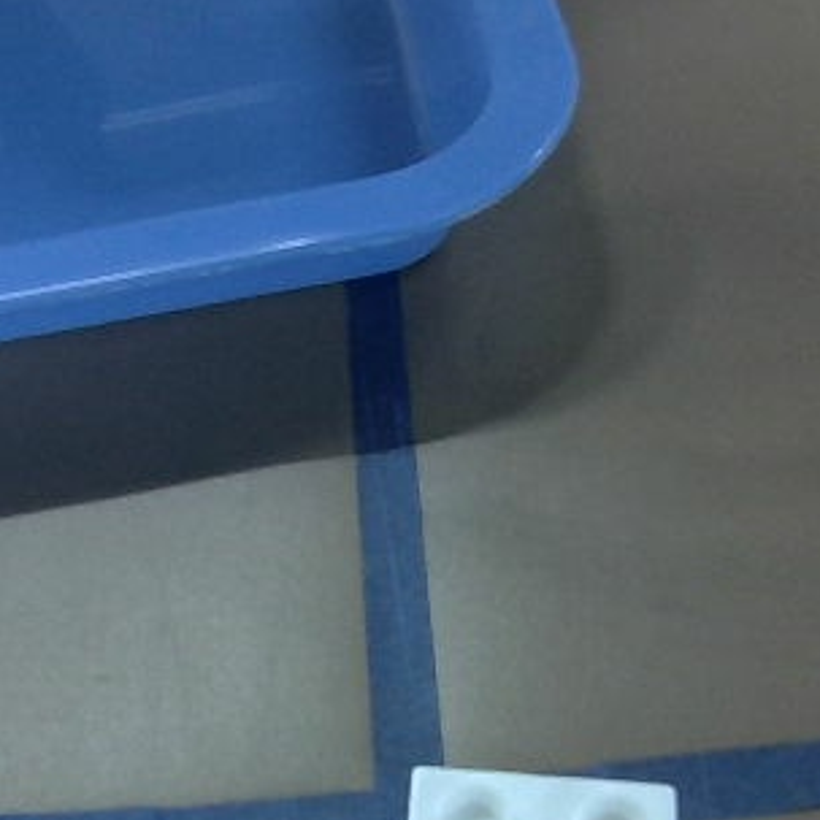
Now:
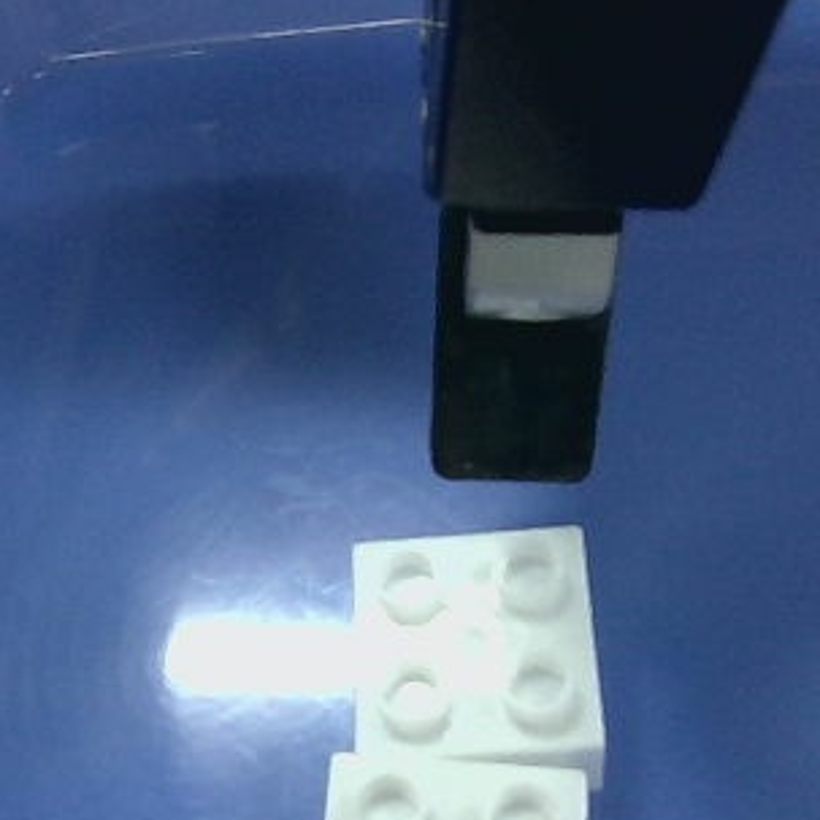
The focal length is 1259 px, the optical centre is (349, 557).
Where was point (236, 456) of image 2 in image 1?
out of view
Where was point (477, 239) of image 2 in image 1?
moved
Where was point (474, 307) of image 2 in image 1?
moved
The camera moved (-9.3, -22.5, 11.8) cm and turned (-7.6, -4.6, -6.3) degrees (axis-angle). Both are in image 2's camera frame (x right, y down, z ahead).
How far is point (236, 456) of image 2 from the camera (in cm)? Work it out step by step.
Same point in image 1: out of view, so can't triangulate
Depth by eye: about 21.1 cm
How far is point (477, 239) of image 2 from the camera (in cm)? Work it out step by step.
Same point in image 1: it moved, so can't triangulate
Depth by eye: about 14.6 cm
